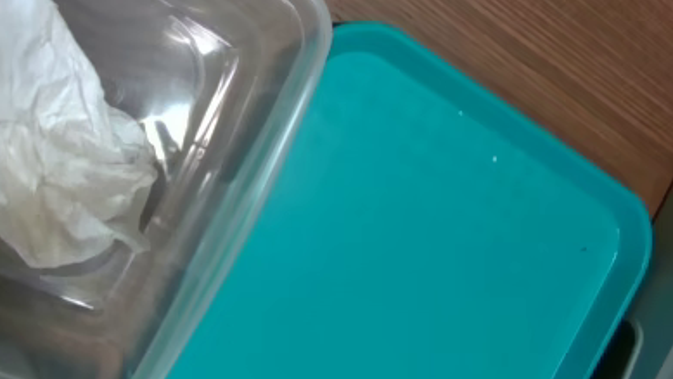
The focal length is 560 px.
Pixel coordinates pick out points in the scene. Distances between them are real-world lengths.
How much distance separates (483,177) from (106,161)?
23.2 centimetres

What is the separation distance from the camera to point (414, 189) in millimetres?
355

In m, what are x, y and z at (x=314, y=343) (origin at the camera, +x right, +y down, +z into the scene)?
(-0.014, 0.095, 0.342)

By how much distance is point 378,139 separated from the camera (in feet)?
1.115

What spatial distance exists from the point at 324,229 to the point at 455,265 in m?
0.098

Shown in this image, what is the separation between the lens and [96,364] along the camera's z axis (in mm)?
283

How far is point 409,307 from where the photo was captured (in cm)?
36.5

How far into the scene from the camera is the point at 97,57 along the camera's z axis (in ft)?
0.892

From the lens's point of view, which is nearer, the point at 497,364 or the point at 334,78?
the point at 334,78

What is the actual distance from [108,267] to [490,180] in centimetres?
24.1

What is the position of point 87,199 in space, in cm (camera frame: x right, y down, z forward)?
(-11.4, 0.5, 24.9)

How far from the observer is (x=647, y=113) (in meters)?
0.426

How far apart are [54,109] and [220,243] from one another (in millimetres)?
105

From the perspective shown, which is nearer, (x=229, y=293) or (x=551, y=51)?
(x=229, y=293)

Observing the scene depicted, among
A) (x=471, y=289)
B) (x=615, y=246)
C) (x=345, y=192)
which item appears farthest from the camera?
(x=615, y=246)

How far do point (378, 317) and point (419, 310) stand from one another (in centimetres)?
3.0

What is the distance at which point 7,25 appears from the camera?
0.228 m

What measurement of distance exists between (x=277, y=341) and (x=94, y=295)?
0.110 meters

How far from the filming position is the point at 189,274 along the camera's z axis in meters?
0.214

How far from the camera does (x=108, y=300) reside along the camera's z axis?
289 millimetres

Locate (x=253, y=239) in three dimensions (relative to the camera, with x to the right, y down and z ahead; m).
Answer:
(-0.048, 0.029, 0.318)

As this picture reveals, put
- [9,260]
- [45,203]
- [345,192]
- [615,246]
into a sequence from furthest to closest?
[615,246] > [345,192] > [9,260] > [45,203]

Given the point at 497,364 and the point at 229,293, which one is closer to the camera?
the point at 229,293
